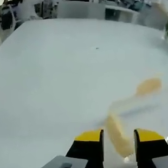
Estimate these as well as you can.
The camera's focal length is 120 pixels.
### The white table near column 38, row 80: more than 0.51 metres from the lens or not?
no

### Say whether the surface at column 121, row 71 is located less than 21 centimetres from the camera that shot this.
no

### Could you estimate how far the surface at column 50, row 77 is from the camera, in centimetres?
roughly 33.3 centimetres

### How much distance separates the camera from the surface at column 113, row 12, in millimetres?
roughly 2754 millimetres

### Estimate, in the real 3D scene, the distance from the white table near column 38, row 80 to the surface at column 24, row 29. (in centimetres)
roughly 63.8 centimetres

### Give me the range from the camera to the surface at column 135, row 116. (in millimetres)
roughly 235 millimetres

